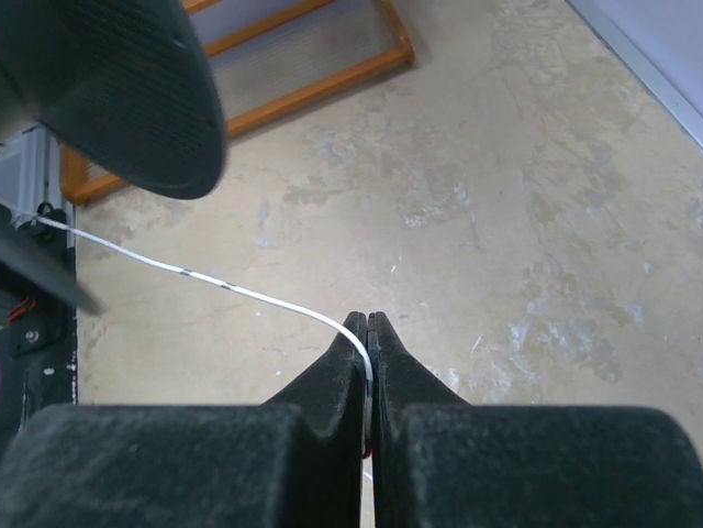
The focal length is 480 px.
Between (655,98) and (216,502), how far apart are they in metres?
0.602

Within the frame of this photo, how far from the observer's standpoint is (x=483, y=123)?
53.8 centimetres

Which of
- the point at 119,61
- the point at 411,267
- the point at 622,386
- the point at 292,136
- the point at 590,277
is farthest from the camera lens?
the point at 292,136

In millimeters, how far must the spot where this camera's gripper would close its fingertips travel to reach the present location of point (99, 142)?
113

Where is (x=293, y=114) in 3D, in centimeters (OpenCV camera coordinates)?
(-7.5, -19.4, 62.9)

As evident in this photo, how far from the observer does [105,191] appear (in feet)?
2.192

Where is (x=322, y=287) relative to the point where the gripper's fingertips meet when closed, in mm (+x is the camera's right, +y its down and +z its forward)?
(-35, 7, 357)

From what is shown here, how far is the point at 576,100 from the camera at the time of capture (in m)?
0.517

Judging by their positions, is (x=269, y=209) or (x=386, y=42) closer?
(x=269, y=209)

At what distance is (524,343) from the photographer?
42.2 centimetres

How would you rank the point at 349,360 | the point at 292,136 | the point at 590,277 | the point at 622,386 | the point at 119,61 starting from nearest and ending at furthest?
1. the point at 349,360
2. the point at 119,61
3. the point at 622,386
4. the point at 590,277
5. the point at 292,136

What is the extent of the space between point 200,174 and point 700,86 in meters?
0.539

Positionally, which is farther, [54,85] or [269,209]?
[269,209]

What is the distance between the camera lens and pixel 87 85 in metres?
0.154

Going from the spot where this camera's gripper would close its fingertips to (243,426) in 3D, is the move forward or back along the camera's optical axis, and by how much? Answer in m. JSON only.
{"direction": "back", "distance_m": 0.116}

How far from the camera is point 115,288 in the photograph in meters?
0.589

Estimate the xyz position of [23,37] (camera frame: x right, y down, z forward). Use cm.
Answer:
(-9.6, -6.6, 14.4)

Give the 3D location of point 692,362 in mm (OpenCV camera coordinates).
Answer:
(281, 81, 376)

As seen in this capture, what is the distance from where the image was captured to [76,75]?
0.154m

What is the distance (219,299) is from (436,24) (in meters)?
0.450

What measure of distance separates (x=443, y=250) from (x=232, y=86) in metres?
0.404

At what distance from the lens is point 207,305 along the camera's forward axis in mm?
539

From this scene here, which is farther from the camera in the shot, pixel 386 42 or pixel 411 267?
pixel 386 42

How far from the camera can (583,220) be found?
456mm

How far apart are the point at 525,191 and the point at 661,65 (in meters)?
0.222

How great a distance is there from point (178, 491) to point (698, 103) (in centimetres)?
61.3

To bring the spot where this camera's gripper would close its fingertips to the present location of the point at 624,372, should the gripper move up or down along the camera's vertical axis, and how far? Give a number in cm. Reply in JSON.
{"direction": "down", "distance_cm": 7.3}
